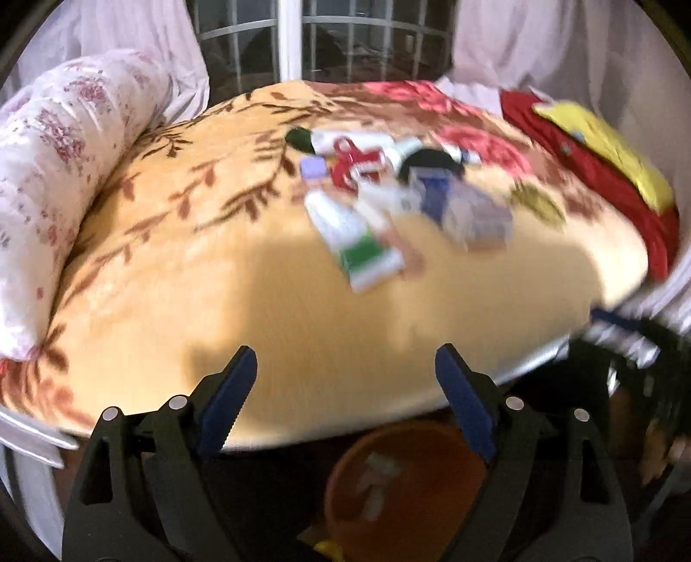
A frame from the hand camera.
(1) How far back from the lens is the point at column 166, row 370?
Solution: roughly 128 mm
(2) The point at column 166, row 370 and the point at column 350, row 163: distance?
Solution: roughly 249 mm
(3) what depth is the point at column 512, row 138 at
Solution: roughly 466 mm
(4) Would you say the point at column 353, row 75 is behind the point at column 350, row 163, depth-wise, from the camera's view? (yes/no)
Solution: yes
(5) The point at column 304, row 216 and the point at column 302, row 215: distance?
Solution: roughly 3 mm
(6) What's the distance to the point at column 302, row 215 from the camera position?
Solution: roughly 232 mm
